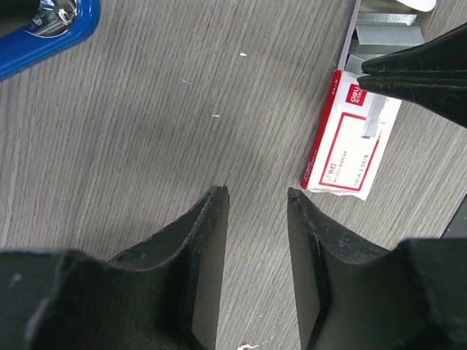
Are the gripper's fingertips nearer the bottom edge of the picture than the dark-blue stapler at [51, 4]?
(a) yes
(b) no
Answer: (a) yes
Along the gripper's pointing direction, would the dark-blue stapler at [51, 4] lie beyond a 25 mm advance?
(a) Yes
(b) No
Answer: (a) Yes
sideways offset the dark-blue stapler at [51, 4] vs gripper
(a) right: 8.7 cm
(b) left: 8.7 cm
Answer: (b) left: 8.7 cm
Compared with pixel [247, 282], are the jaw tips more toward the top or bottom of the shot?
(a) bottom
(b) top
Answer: (b) top
